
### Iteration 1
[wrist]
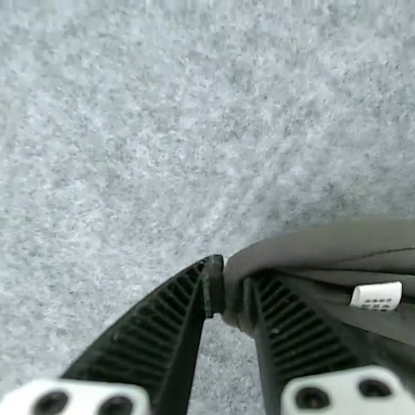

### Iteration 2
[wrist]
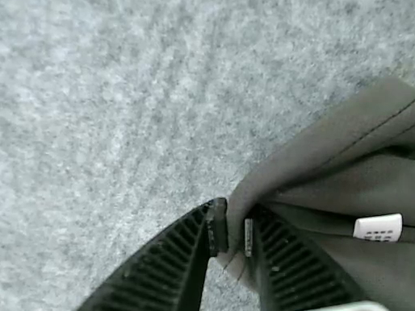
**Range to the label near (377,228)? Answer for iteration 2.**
~0.142 m

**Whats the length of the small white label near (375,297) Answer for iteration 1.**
~0.018 m

